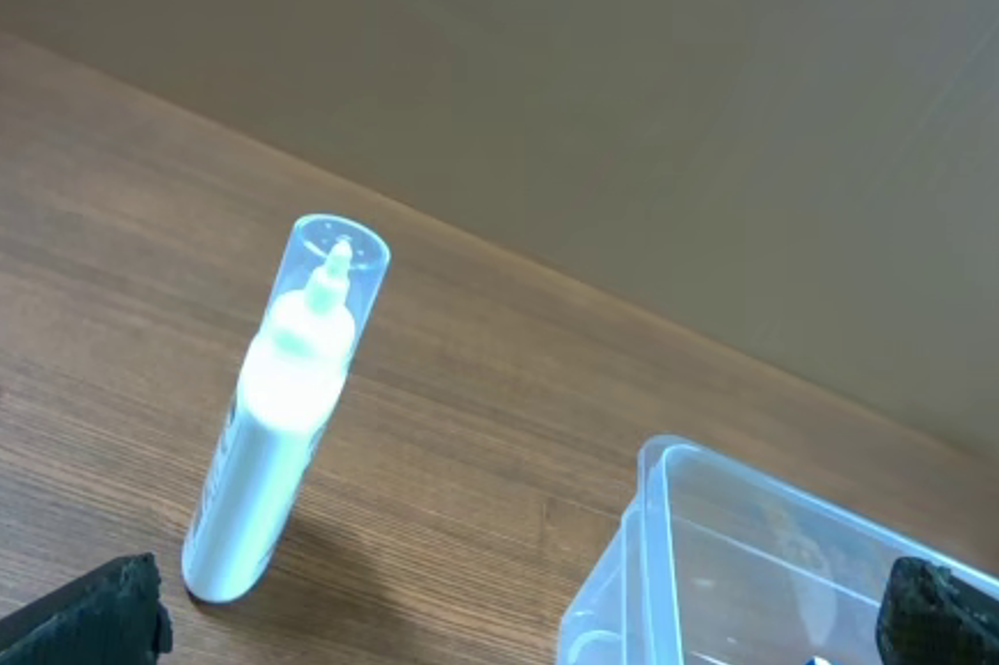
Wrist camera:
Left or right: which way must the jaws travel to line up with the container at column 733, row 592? Right.
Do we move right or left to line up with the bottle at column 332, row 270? Left.
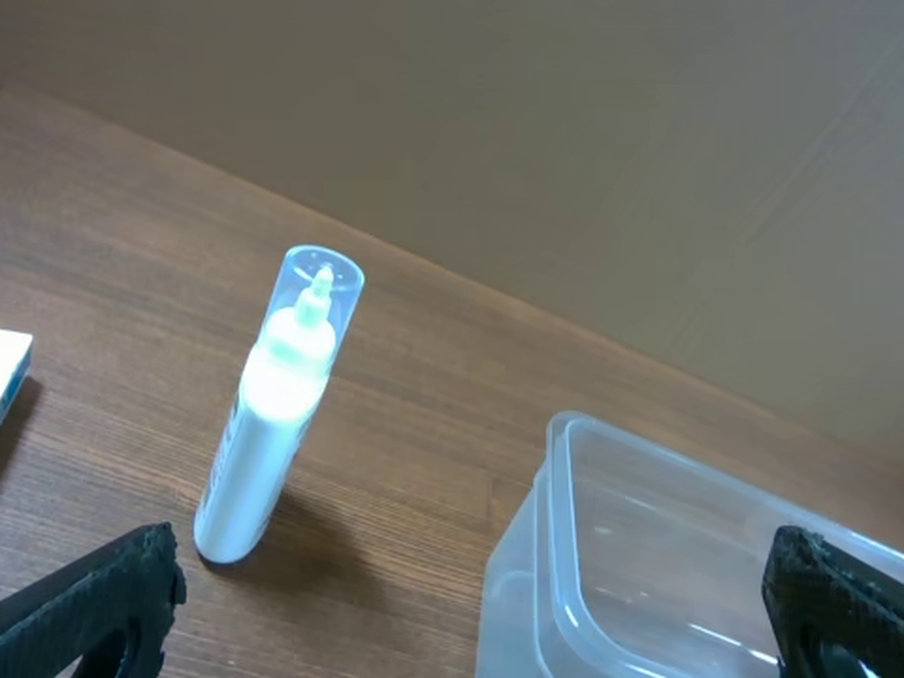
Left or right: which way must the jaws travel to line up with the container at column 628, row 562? Right.
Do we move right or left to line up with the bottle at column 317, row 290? Left.
